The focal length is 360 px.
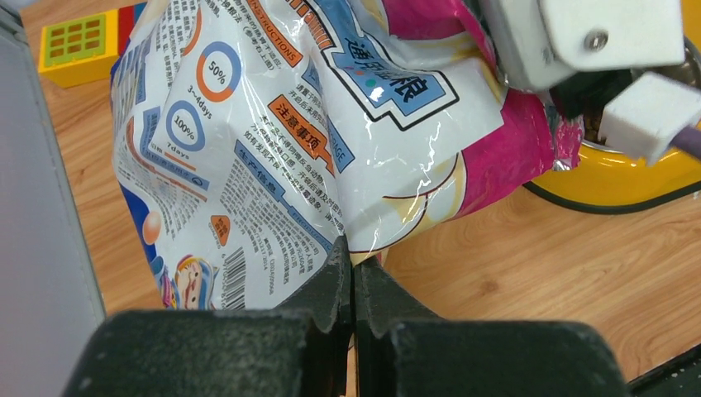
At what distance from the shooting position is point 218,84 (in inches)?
6.39

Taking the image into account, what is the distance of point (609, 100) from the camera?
11.2 centimetres

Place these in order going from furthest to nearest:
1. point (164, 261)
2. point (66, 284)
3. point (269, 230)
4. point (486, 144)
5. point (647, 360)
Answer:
point (66, 284) > point (647, 360) > point (164, 261) > point (269, 230) > point (486, 144)

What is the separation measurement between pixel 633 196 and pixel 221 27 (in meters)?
0.347

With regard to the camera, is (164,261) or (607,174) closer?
(164,261)

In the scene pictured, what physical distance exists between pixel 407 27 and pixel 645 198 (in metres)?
0.299

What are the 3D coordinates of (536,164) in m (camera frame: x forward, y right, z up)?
(0.131, 0.066, 0.014)

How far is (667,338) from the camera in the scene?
29.2cm

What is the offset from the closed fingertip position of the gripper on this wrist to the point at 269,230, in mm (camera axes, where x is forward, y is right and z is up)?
(8, -37, 5)

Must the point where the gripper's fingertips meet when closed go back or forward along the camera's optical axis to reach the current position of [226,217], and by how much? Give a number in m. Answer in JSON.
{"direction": "forward", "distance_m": 0.026}

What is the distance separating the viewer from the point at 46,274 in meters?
0.369

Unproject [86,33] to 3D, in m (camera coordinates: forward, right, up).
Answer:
(0.411, -0.315, 0.197)

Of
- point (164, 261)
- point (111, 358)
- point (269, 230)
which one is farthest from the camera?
point (164, 261)

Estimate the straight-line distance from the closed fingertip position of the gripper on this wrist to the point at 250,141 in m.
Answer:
0.063

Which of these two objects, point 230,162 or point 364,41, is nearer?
point 364,41

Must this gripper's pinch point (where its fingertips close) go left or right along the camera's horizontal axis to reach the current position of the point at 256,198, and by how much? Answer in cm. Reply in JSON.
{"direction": "left", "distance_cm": 4.3}

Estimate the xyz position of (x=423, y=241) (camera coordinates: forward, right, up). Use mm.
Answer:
(337, 63, -37)

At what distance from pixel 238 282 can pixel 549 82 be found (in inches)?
5.86

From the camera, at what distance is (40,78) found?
445 millimetres

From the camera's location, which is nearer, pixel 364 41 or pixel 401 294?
pixel 401 294

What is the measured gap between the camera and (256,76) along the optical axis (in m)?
0.157

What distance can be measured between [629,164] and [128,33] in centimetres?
52.0

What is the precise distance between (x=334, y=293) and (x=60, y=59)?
1.628 ft

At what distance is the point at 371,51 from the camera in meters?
0.138

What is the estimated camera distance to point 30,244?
1.212 ft

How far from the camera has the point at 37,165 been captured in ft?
1.387

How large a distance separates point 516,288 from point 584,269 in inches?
2.42
